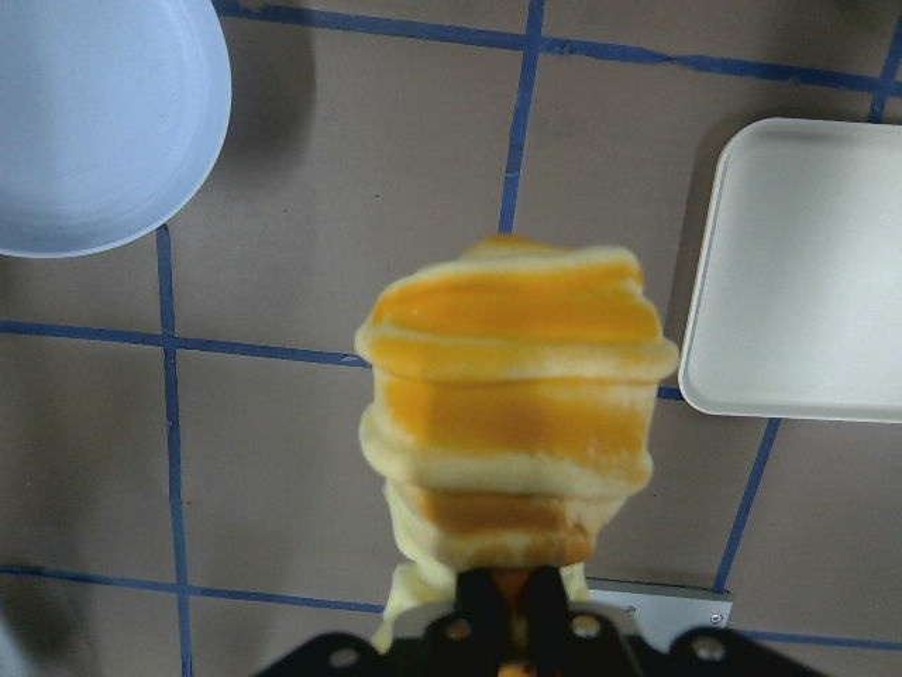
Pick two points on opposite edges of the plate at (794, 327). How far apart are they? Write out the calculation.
Physical size ≈ 22.5 cm
Edges: (789, 416), (801, 120)
Size in pixels = √((801 - 789)² + (416 - 120)²) = 296 px
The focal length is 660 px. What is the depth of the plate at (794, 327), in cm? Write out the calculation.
Depth = focal length × physical size / size in pixels = 660 × 22.5 / 296 = 50.2 cm
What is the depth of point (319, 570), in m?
0.587
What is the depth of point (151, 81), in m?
0.439
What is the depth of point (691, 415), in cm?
52.5
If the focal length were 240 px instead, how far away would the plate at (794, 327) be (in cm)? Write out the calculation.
Depth = focal length × physical size / size in pixels = 240 × 22.5 / 296 = 18.2 cm
